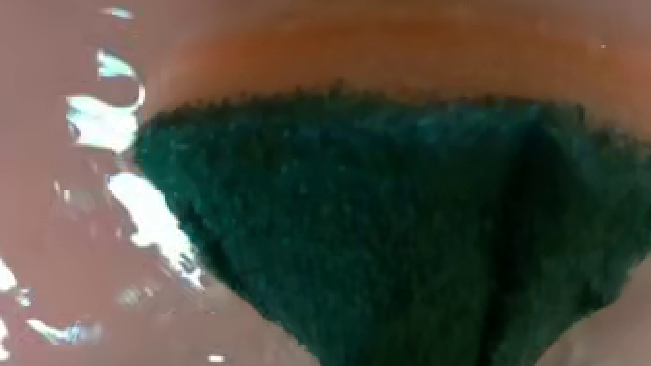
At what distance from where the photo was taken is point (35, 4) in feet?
0.232

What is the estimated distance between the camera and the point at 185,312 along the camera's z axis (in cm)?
9.2

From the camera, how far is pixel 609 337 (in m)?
0.088

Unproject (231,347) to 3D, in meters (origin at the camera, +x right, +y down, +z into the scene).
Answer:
(-0.013, 0.024, 0.095)

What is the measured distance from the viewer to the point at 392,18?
0.067m

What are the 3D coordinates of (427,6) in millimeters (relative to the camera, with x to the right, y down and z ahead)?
(11, -19, 66)

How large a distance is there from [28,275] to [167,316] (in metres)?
0.019

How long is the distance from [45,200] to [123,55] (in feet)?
0.077

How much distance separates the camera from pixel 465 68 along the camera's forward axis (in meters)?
0.066

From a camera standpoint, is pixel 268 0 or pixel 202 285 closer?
pixel 268 0

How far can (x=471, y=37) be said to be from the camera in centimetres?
6.6

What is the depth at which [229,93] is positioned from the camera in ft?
0.232

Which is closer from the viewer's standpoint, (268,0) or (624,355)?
(268,0)

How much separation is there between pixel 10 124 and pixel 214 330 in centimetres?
3.8

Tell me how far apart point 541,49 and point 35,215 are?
66 millimetres

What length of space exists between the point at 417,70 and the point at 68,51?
0.038m

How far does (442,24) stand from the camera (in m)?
0.066

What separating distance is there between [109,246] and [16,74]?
0.081ft

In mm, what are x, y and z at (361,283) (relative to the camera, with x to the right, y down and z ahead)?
(4, 11, 66)

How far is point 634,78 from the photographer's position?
0.221ft
